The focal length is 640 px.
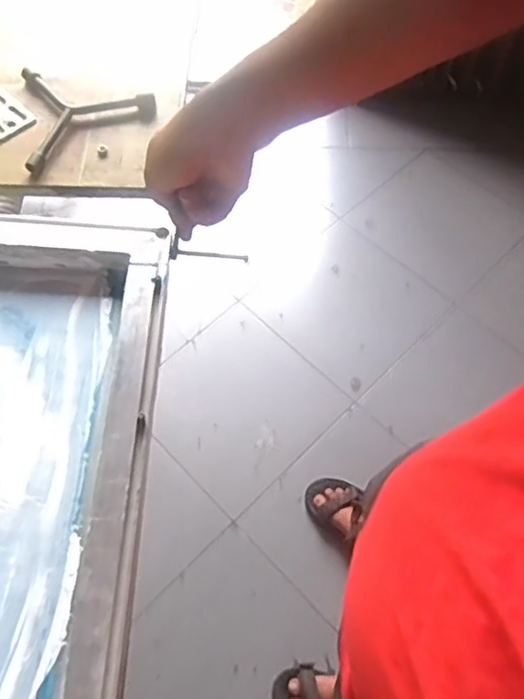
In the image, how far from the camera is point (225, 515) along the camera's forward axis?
1.40 m

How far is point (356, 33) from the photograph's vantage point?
388 mm

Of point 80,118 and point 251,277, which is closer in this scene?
point 80,118

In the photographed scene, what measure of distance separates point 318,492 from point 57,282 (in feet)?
3.16

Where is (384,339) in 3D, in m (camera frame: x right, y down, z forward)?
(0.309, -0.026, 1.614)

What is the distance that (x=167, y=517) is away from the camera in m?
1.38

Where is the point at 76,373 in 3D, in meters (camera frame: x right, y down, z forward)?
(-0.156, 0.020, 0.533)

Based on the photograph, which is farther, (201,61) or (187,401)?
(201,61)

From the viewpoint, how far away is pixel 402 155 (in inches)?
68.51

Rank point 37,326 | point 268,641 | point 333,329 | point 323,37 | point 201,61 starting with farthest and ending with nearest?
point 201,61
point 333,329
point 268,641
point 37,326
point 323,37

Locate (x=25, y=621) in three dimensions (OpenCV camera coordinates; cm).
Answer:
(-16.4, 18.7, 44.8)

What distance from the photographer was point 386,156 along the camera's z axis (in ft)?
5.69

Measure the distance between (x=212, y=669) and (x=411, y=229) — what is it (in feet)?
3.74

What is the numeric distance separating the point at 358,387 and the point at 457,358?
0.798ft

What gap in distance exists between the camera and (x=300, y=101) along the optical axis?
431mm

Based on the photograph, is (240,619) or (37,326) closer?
(37,326)

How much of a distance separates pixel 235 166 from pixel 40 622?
35.3 centimetres

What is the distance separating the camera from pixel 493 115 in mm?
1808

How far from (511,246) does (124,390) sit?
56.95 inches

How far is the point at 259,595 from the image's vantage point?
1.33 meters

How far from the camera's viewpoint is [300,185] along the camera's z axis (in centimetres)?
174.7

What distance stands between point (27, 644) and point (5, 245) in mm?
325

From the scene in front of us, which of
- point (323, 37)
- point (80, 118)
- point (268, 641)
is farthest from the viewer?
point (268, 641)
